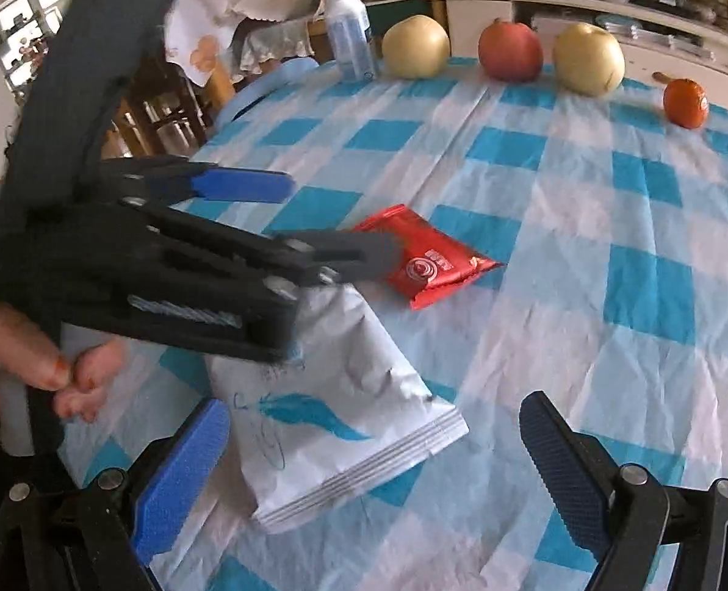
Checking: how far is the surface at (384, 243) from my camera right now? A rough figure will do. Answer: 14 centimetres.
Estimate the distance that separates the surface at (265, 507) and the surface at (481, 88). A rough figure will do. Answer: 41 centimetres.
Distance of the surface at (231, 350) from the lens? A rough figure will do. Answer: 9 centimetres.
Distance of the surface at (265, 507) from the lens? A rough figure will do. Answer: 13 centimetres.
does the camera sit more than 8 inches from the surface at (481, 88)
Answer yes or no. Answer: Yes.
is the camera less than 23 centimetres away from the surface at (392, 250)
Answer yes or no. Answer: Yes.
